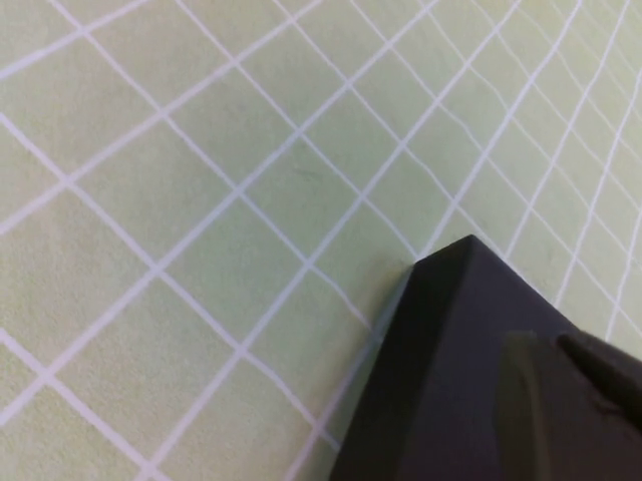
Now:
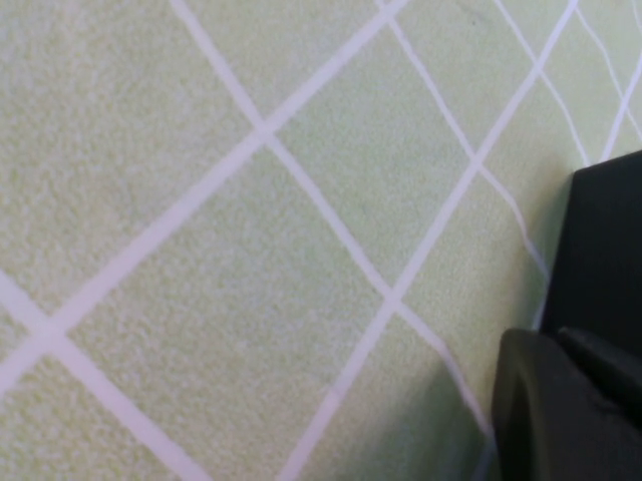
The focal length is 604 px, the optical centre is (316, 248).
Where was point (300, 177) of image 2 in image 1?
[178, 290]
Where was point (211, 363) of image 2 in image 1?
[125, 386]
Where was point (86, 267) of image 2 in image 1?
[62, 344]
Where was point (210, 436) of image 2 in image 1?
[124, 420]
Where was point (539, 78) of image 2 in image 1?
[365, 203]
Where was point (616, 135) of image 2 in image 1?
[443, 228]
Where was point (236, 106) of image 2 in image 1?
[139, 260]
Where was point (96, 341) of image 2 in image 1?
[67, 377]
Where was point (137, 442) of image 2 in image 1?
[87, 421]
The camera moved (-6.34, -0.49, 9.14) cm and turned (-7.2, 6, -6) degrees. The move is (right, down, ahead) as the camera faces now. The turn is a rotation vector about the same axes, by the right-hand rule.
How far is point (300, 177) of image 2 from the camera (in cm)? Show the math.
In image 1: (178, 290)
Lens distortion: small
Without the rotation = (178, 290) rotated by (7.2, -6, 6) degrees = (110, 196)
Shift in x = 110 - 300 = -190 px
Pixels from centre = 110 - 316 = -206 px
Depth = (focal length * move right - pixels from centre * move ahead) / shift = (604 * (-6.34) - (-206) * 9.14) / (-190) = (-3829.36 - (-1882.84)) / (-190) = -1946.52 / (-190) = 10.2 cm
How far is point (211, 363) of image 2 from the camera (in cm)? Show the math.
In image 1: (125, 386)
Lens distortion: small
Without the rotation = (125, 386) rotated by (7.2, -6, 6) degrees = (47, 288)
Shift in x = 47 - 211 = -164 px
Pixels from centre = 47 - 316 = -269 px
Depth = (focal length * move right - pixels from centre * move ahead) / shift = (604 * (-6.34) - (-269) * 9.14) / (-164) = (-3829.36 - (-2458.66)) / (-164) = -1370.7 / (-164) = 8.4 cm
